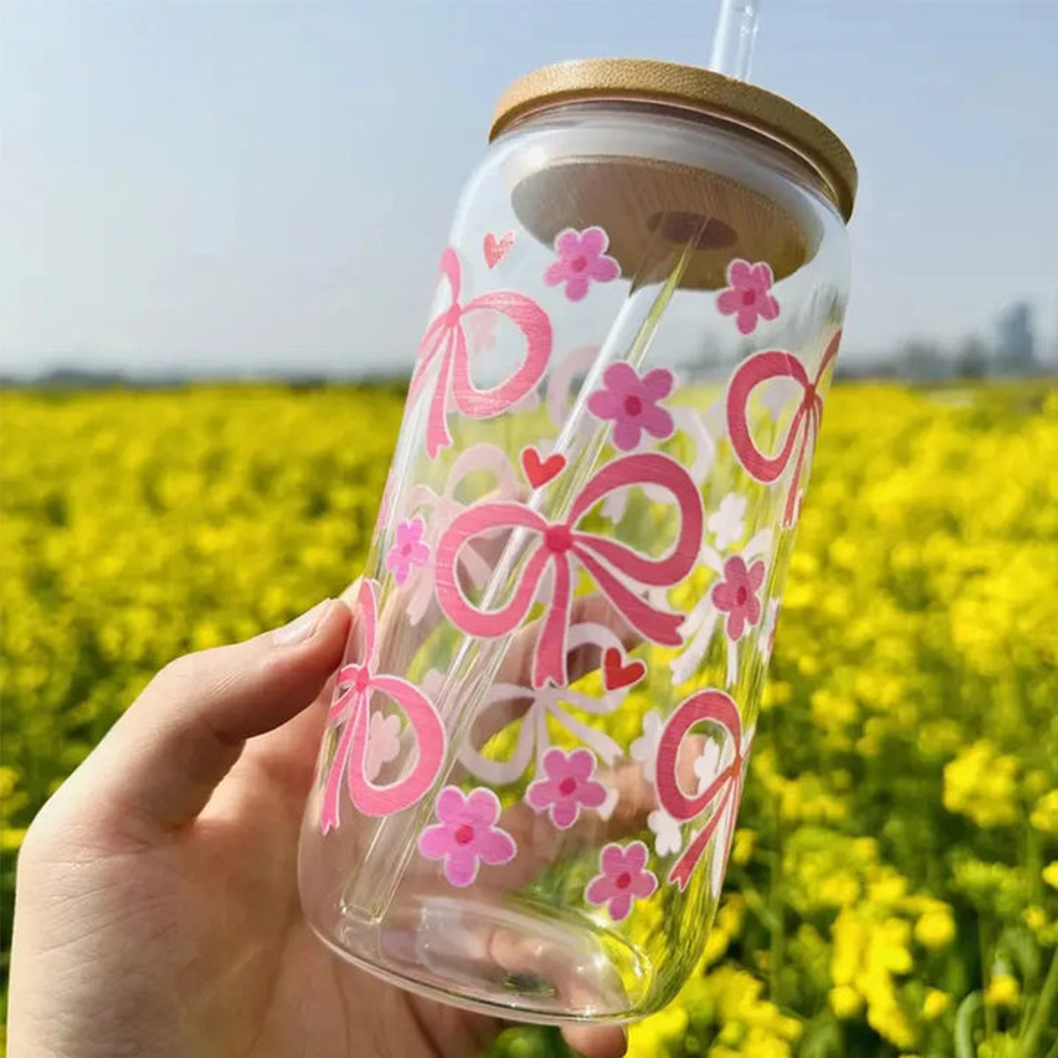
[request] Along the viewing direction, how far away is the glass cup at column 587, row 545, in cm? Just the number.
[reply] 35.2
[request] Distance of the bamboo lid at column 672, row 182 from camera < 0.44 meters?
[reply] yes
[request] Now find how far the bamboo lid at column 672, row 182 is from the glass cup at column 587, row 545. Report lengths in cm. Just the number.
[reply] 6.3
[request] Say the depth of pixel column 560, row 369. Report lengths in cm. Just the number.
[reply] 35.7
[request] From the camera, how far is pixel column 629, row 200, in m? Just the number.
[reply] 0.354
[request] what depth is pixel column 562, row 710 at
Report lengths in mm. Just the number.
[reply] 355
